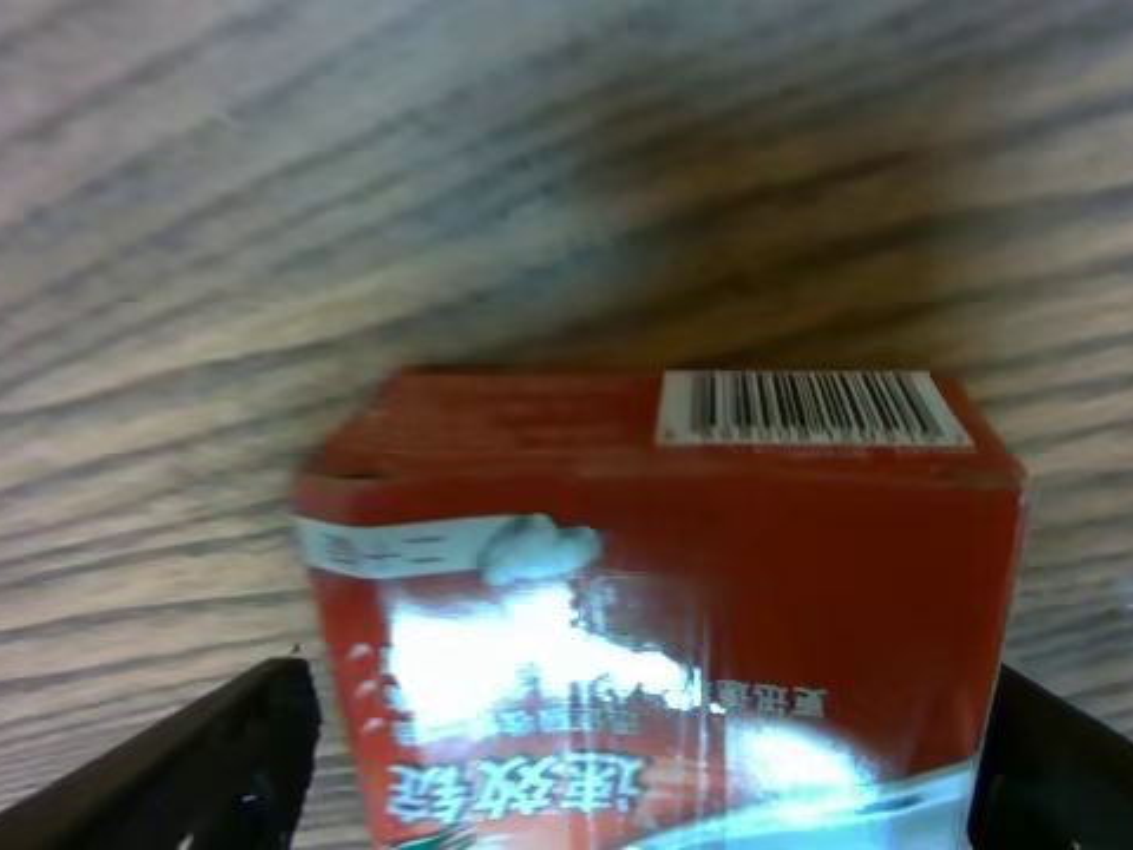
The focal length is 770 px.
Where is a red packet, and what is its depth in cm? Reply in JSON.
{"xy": [676, 567], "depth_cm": 6.9}
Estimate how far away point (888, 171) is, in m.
0.087
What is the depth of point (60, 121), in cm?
9.3
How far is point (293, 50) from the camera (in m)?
0.087
